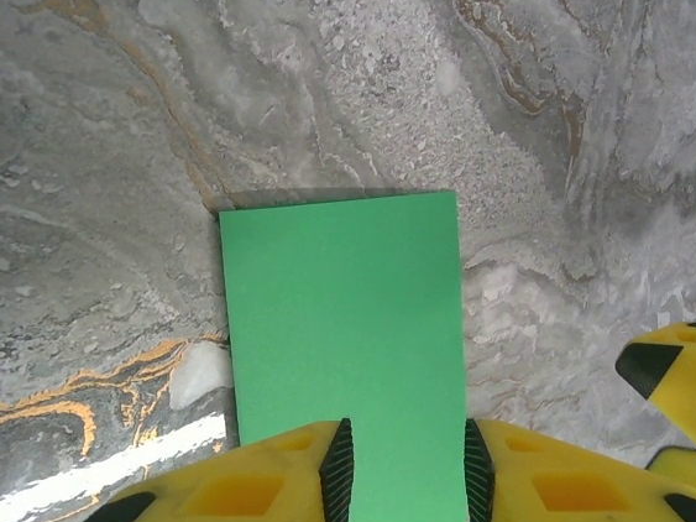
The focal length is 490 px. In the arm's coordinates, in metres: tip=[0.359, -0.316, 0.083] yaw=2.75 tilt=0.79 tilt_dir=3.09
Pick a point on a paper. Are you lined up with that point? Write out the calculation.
Paper: pixel (340, 337)
Where the gripper would land if it went straight down: (252, 350)
Error right in the picture ~ 0.031 m
Error up in the picture ~ -0.004 m
Picture right, in the arm's axes = (cos(yaw), sin(yaw)) = (cos(2.75), sin(2.75)) = (-0.924, 0.382)
Picture up, in the arm's axes = (-sin(yaw), cos(yaw)) = (-0.382, -0.924)
Move = error right * picture right + error up * picture up = 0.031 * (-0.924, 0.382) + (-0.004) * (-0.382, -0.924) = (-0.027, 0.016) m
Target = tip + move = (0.359, -0.316) + (-0.027, 0.016) = (0.332, -0.300) m
Distance to move = sqrt((-0.027)**2 + 0.016**2) = 0.031 m
Lined up (within 0.02 m)? 0.031 >= 0.02, so no
